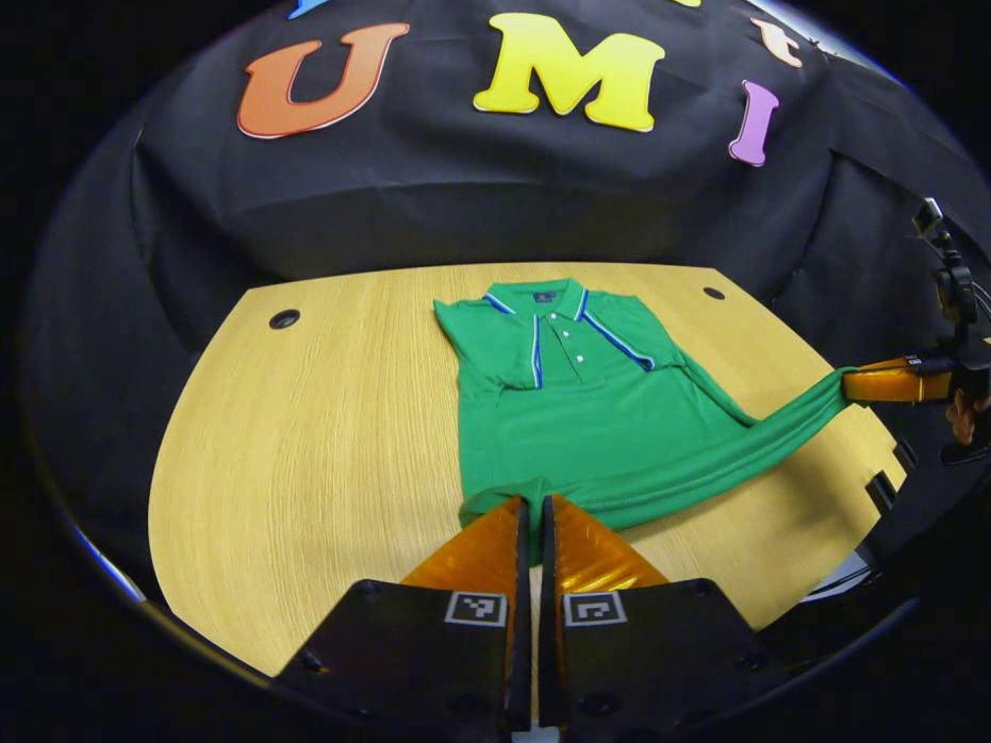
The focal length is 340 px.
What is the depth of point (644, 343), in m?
0.445
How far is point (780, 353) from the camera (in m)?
0.511
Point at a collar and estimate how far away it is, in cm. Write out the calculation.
Pixel: (514, 297)
Endpoints: (488, 290), (587, 301)
Size in the image = √((587 − 488)² + (301 − 290)²) = 100 px
Real size ≈ 15.4 cm
Depth = focal length × real size ÷ size in the image = 340 × 15.4 ÷ 100 = 52.4 cm
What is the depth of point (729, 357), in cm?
47.4
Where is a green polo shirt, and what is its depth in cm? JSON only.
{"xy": [604, 425], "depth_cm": 33.5}
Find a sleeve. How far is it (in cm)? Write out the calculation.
Pixel: (490, 336)
Endpoints: (453, 346), (534, 344)
Size in the image = √((534 − 453)² + (346 − 344)²) = 81 px
Real size ≈ 9.9 cm
Depth = focal length × real size ÷ size in the image = 340 × 9.9 ÷ 81 = 41.6 cm
